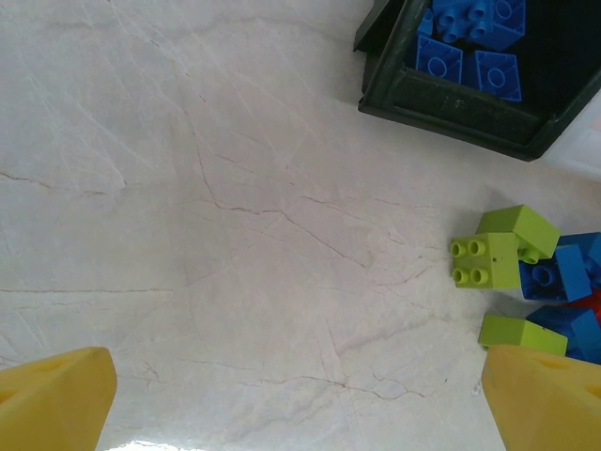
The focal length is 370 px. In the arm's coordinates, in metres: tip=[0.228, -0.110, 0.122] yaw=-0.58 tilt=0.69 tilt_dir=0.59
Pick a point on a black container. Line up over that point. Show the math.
Black container: pixel (558, 52)
Where the gripper would land: (235, 327)
Gap right in the image ≈ 0.178 m
Gap up in the image ≈ 0.156 m
Image right, in the arm's axes = (cos(yaw), sin(yaw)) = (cos(-0.58), sin(-0.58)) = (0.836, -0.548)
Image up, in the arm's axes = (-sin(yaw), cos(yaw)) = (0.548, 0.836)
Move = gap right · image right + gap up · image up = 0.178 · (0.836, -0.548) + 0.156 · (0.548, 0.836) = (0.234, 0.033) m
Goal = tip + move = (0.228, -0.110) + (0.234, 0.033) = (0.462, -0.077) m
Length of the move = √(0.234² + 0.033²) = 0.236 m
Lined up before moving (within 0.02 m)? 0.236 ≥ 0.02, so no
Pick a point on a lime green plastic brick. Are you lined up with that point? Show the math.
Lime green plastic brick: pixel (537, 234)
Where the gripper would land: (235, 327)
Gap right in the image ≈ 0.171 m
Gap up in the image ≈ 0.050 m
Image right, in the arm's axes = (cos(yaw), sin(yaw)) = (cos(-0.58), sin(-0.58)) = (0.836, -0.548)
Image up, in the arm's axes = (-sin(yaw), cos(yaw)) = (0.548, 0.836)
Move = gap right · image right + gap up · image up = 0.171 · (0.836, -0.548) + 0.050 · (0.548, 0.836) = (0.170, -0.052) m
Goal = tip + move = (0.228, -0.110) + (0.170, -0.052) = (0.398, -0.162) m
Length of the move = √(0.170² + (-0.052)²) = 0.178 m
Lined up (within 0.02 m)? 0.178 ≥ 0.02, so no
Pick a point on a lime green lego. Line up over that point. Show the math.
Lime green lego: pixel (485, 257)
Where the gripper would land: (235, 327)
Gap right in the image ≈ 0.135 m
Gap up in the image ≈ 0.036 m
Image right, in the arm's axes = (cos(yaw), sin(yaw)) = (cos(-0.58), sin(-0.58)) = (0.836, -0.548)
Image up, in the arm's axes = (-sin(yaw), cos(yaw)) = (0.548, 0.836)
Move = gap right · image right + gap up · image up = 0.135 · (0.836, -0.548) + 0.036 · (0.548, 0.836) = (0.133, -0.044) m
Goal = tip + move = (0.228, -0.110) + (0.133, -0.044) = (0.361, -0.154) m
Length of the move = √(0.133² + (-0.044)²) = 0.140 m
Lined up before moving (within 0.02 m)? 0.140 ≥ 0.02, so no
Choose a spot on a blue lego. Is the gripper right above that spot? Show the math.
Blue lego: pixel (558, 279)
Where the gripper would land: (235, 327)
Gap right in the image ≈ 0.189 m
Gap up in the image ≈ 0.023 m
Image right, in the arm's axes = (cos(yaw), sin(yaw)) = (cos(-0.58), sin(-0.58)) = (0.836, -0.548)
Image up, in the arm's axes = (-sin(yaw), cos(yaw)) = (0.548, 0.836)
Move = gap right · image right + gap up · image up = 0.189 · (0.836, -0.548) + 0.023 · (0.548, 0.836) = (0.171, -0.084) m
Goal = tip + move = (0.228, -0.110) + (0.171, -0.084) = (0.399, -0.194) m
Length of the move = √(0.171² + (-0.084)²) = 0.191 m
Lined up (within 0.02 m)? 0.191 ≥ 0.02, so no
